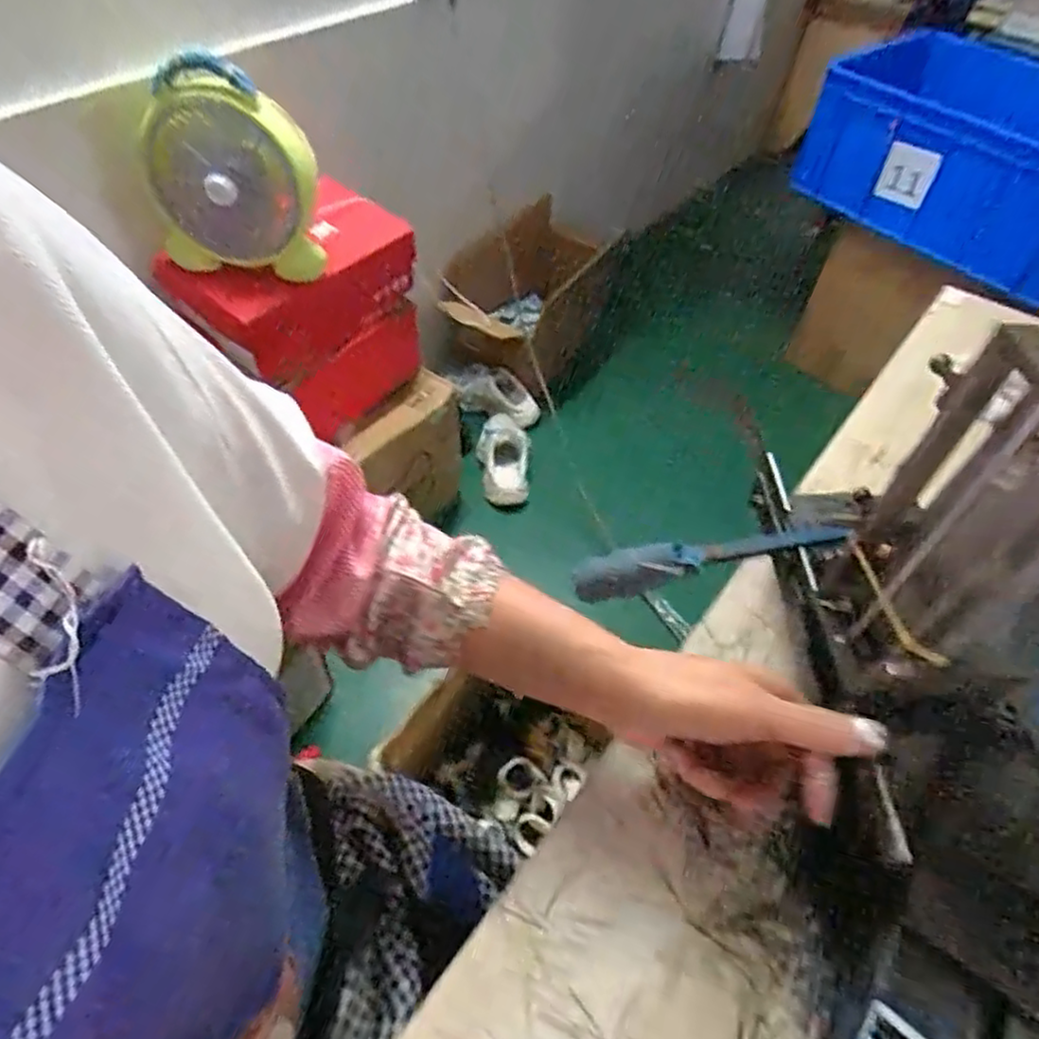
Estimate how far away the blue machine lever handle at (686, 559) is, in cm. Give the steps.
Opposite edges: (572, 584), (850, 528)
Actual span ~ 17.0 cm
Apparent span = sqrt((850 - 572)**2 + (584 - 528)**2) = 284 px
Focal length ~ 670 px
Distance from the camera = focal length * actual span / apparent span = 670 * 17.0 / 284 = 40.1 cm
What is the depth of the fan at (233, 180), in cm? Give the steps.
Opposite edges: (207, 50), (207, 271)
Actual span ~ 29.9 cm
Apparent span = 271 - 50 = 221 px
Distance from the camera = focal length * actual span / apparent span = 670 * 29.9 / 221 = 90.6 cm
